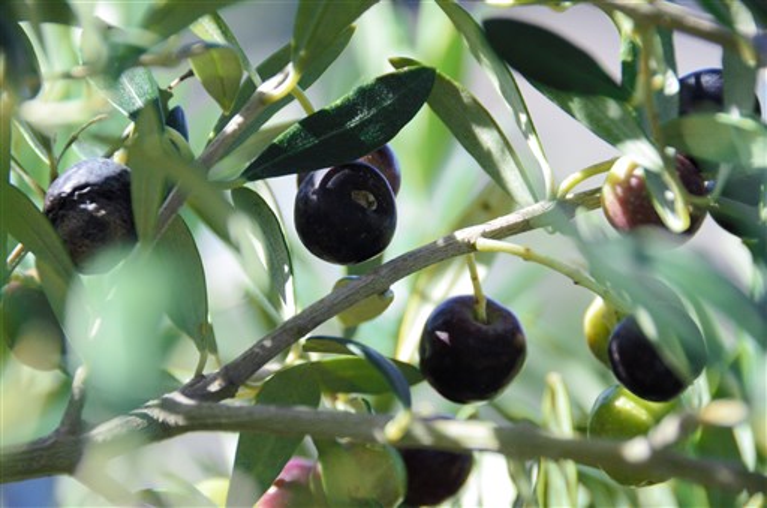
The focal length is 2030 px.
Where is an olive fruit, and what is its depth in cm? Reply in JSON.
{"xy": [92, 212], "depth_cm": 33.8}
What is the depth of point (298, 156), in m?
0.35
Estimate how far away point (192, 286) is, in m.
0.36
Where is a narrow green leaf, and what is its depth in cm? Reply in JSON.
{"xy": [348, 125], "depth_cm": 34.9}
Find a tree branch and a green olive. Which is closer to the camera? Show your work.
Tree branch: at (376, 286), depth ~ 34.2 cm
Green olive: at (625, 426), depth ~ 38.7 cm
Compare the depths: 34.2 < 38.7
Answer: tree branch
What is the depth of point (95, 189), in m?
0.34
